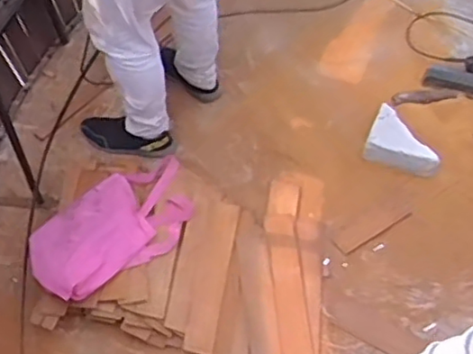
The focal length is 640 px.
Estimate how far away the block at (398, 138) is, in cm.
179.1
